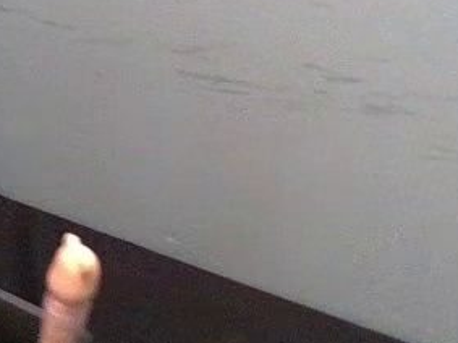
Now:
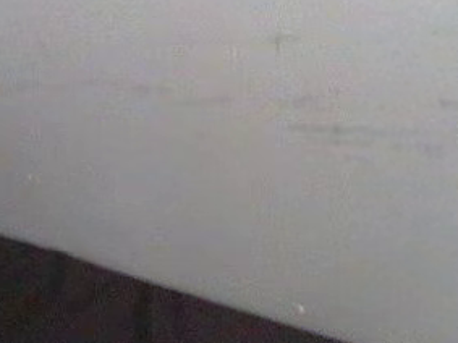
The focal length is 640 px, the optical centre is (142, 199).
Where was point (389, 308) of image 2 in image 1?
[244, 240]
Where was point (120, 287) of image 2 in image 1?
[6, 208]
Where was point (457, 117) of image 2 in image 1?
[316, 78]
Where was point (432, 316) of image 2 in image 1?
[278, 249]
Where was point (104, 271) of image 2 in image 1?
out of view
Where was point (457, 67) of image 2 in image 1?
[321, 35]
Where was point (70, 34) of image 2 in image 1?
out of view
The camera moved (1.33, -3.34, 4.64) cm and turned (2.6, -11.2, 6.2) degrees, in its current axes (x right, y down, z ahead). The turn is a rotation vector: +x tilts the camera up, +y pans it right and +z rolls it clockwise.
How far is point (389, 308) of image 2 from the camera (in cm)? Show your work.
In image 1: (244, 240)
Lens distortion: small
Corrected for the turn = (244, 240) rotated by (-2.6, 11.2, -6.2) degrees = (384, 253)
Parallax in y = 253 − 308 = -55 px
Pixels from centre = 253 − 199 = 54 px
Depth = (focal length × move down − pixels from centre × move ahead) / parallax = (640 × (-3.34) − 54 × 4.64) / (-55) = (-2137.6 − 250.56) / (-55) = -2388.16 / (-55) = 43.4 cm
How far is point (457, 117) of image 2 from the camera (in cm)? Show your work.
In image 1: (316, 78)
Lens distortion: small
Corrected for the turn = (316, 78) rotated by (-2.6, 11.2, -6.2) degrees = (443, 74)
Parallax in y = 74 − 117 = -43 px
Pixels from centre = 74 − 199 = -125 px
Depth = (focal length × move down − pixels from centre × move ahead) / parallax = (640 × (-3.34) − (-125) × 4.64) / (-43) = (-2137.6 − (-580)) / (-43) = -1557.6 / (-43) = 36.2 cm
